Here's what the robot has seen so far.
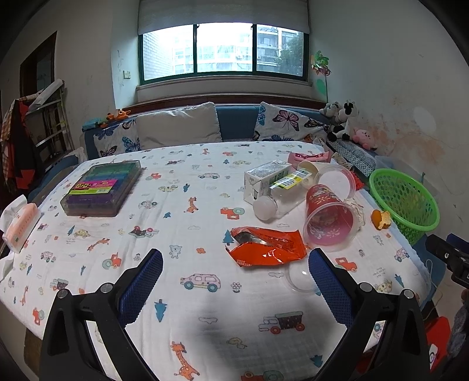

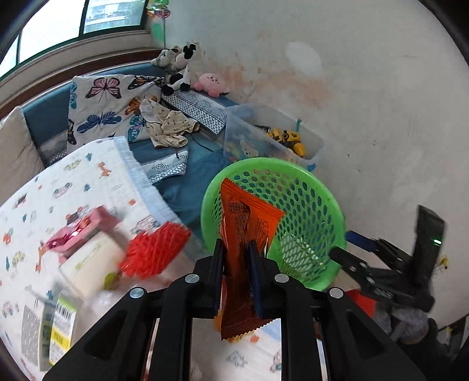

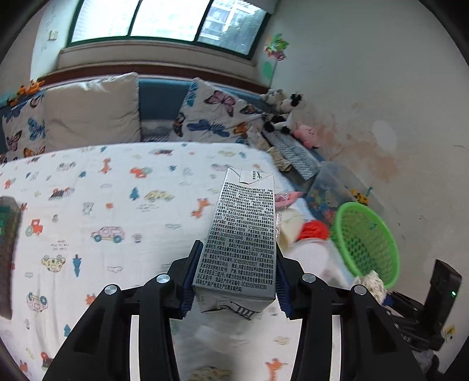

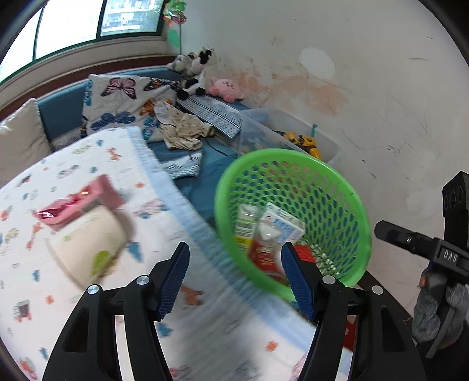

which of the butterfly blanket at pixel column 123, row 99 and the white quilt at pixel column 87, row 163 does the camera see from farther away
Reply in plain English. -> The butterfly blanket.
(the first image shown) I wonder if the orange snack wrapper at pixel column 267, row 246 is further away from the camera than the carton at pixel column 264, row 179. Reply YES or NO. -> NO
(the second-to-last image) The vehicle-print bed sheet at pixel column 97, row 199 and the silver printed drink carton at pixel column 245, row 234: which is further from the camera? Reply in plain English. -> It's the vehicle-print bed sheet.
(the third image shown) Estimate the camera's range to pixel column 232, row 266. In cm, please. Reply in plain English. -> I'd say 8.6 cm.
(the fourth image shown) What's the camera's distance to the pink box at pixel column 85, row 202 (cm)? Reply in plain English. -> Its depth is about 15.0 cm.
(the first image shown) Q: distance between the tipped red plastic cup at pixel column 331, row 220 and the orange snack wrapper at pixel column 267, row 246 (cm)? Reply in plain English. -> I get 15.6 cm.
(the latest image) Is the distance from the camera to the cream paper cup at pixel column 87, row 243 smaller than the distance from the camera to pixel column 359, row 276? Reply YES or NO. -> YES
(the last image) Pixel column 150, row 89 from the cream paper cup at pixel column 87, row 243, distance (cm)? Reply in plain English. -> About 103.4 cm.
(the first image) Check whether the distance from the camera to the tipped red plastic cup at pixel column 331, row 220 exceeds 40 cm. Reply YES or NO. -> NO
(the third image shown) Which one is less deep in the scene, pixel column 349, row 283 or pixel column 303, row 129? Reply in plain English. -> That's pixel column 349, row 283.
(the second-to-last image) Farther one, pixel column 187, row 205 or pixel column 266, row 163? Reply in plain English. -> Pixel column 266, row 163.
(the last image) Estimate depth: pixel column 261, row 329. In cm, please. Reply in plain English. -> 15.7 cm from the camera.
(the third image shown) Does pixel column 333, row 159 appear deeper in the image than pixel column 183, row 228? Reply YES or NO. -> YES
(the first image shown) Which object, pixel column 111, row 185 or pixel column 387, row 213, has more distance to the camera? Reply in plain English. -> Pixel column 111, row 185, by depth.
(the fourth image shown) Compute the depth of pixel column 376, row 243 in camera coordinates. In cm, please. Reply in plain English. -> The depth is 75.2 cm.
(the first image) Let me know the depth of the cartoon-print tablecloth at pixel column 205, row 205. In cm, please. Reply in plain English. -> I'd say 35.9 cm.
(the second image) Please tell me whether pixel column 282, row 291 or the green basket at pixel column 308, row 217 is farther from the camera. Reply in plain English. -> Probably the green basket at pixel column 308, row 217.
